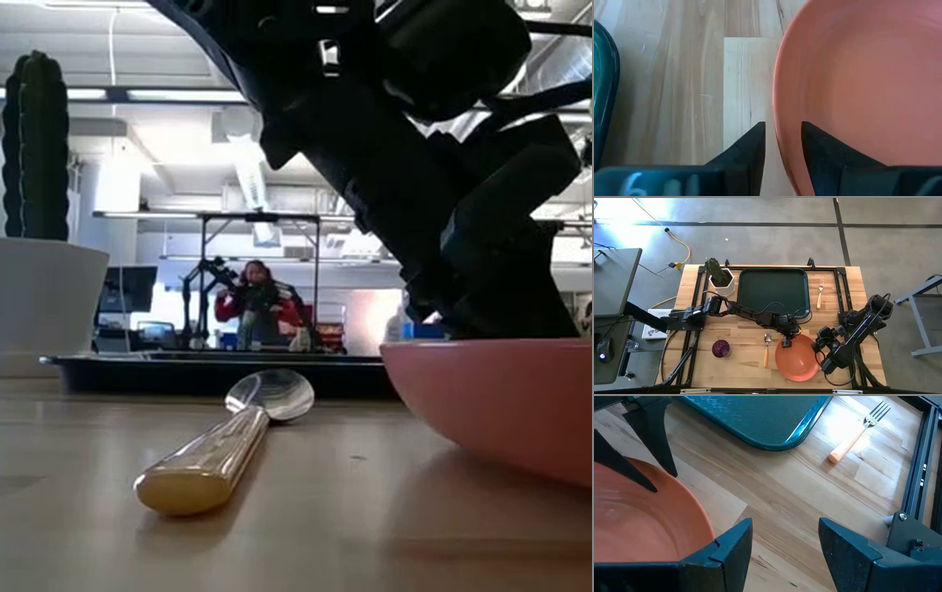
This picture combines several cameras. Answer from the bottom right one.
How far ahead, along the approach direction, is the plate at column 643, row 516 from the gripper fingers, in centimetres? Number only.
7.4
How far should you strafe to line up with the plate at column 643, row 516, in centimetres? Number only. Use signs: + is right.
-15.0
